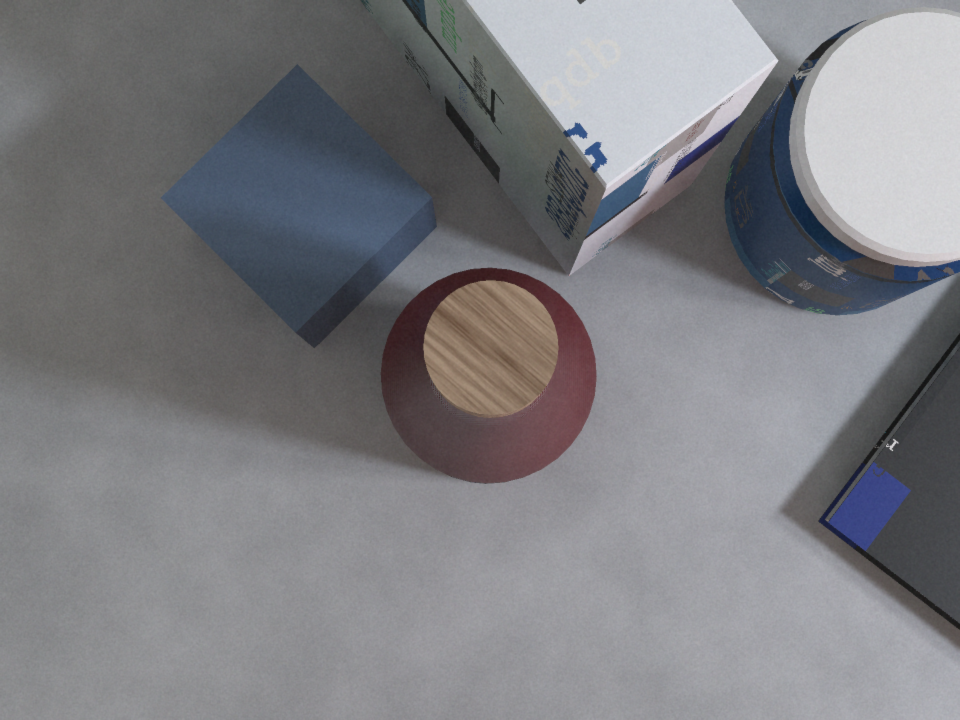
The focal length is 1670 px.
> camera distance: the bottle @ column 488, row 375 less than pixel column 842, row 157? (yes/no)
Yes.
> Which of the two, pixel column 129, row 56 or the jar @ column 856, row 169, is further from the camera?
pixel column 129, row 56
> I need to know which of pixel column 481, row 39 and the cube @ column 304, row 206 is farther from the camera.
cube @ column 304, row 206
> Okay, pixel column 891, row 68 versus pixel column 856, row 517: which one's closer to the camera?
pixel column 891, row 68
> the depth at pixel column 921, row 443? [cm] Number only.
58.3
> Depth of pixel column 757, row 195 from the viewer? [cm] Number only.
53.6
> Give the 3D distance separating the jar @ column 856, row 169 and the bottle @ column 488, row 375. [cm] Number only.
16.2
